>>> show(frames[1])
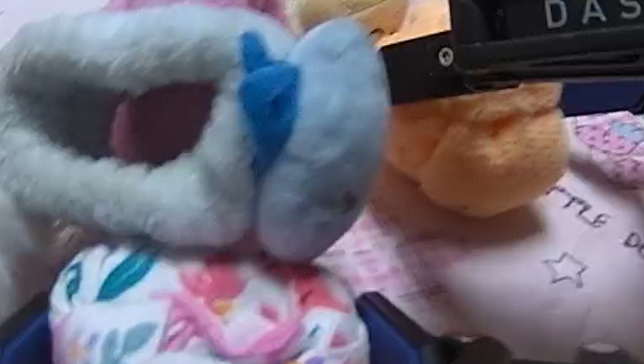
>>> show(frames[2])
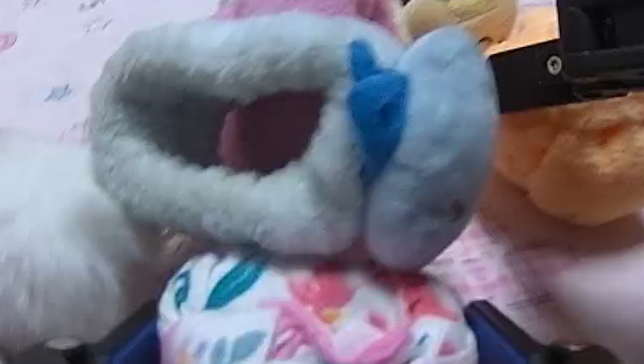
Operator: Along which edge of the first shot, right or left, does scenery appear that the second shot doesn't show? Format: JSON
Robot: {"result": "right"}
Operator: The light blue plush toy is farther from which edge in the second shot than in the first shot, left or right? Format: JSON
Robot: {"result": "left"}
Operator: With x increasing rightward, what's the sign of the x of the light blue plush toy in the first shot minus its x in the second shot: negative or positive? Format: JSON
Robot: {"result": "negative"}
